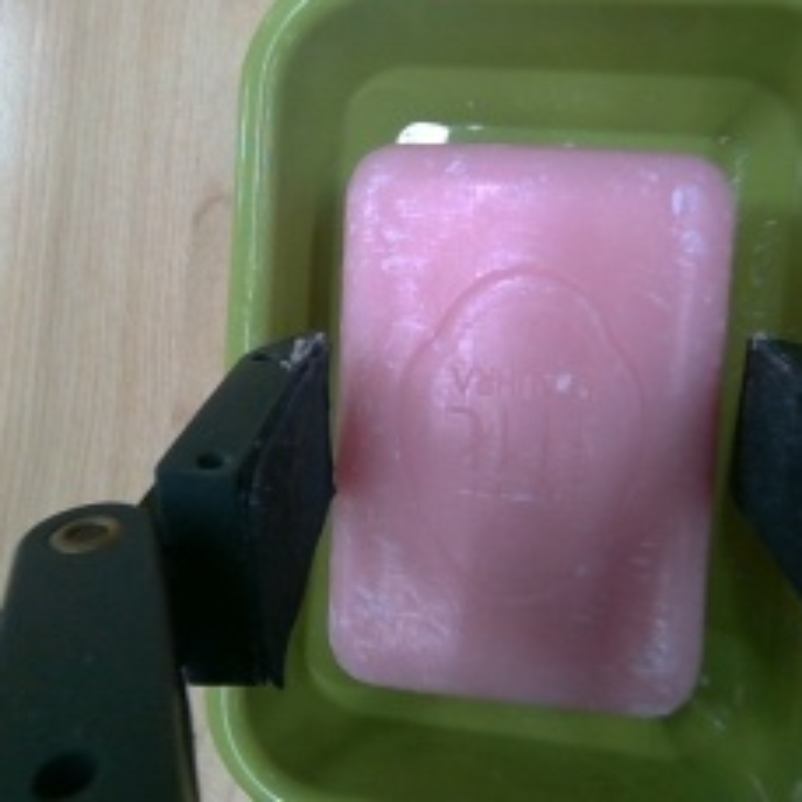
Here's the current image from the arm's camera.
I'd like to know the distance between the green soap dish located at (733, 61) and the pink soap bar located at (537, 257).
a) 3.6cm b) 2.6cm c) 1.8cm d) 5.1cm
d
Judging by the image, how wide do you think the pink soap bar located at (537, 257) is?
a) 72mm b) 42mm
b
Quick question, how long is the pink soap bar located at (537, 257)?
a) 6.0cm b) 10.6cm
a
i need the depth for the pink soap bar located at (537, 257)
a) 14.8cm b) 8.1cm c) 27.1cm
b
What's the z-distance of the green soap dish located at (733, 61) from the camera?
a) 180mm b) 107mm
b
